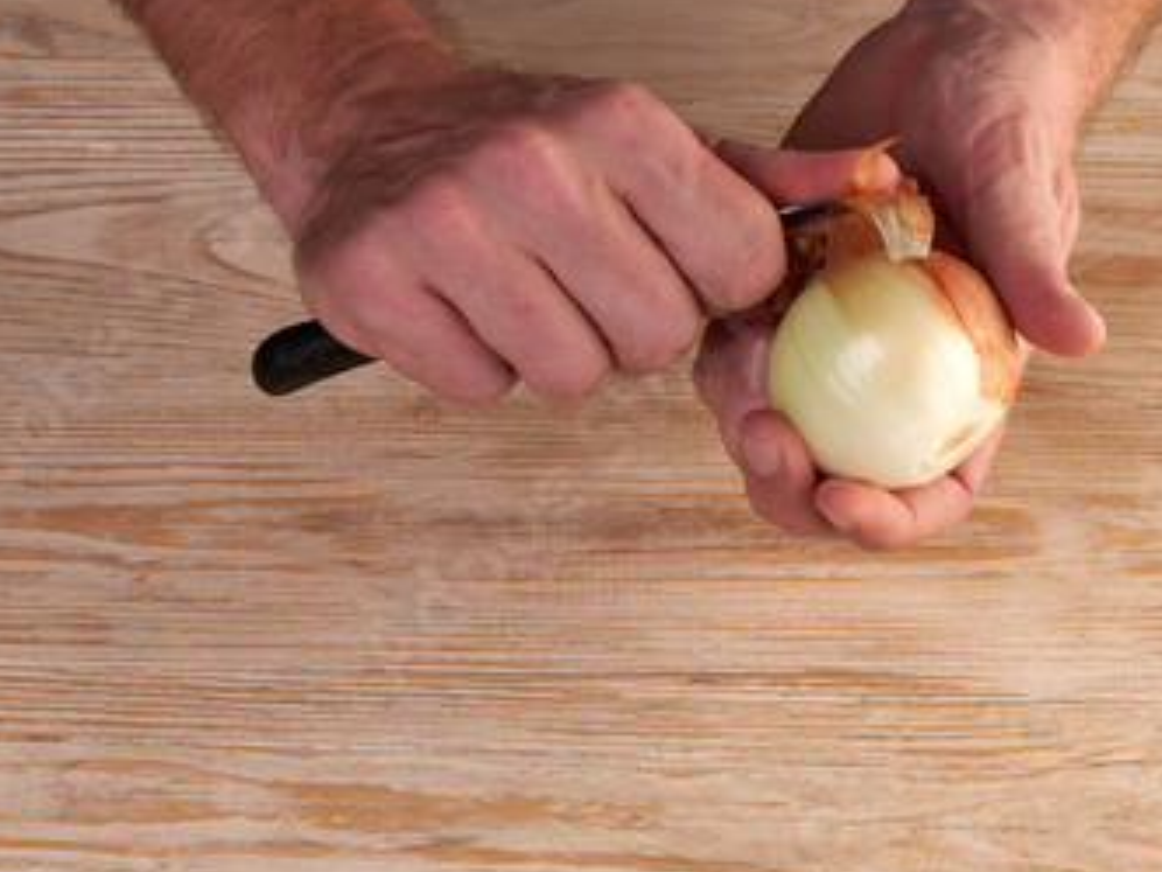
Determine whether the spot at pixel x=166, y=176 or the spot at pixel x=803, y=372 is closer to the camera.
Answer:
The spot at pixel x=803, y=372.
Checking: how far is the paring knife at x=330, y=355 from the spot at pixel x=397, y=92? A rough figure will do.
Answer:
Around 79 mm.
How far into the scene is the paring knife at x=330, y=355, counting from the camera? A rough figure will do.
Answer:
Around 621 mm.
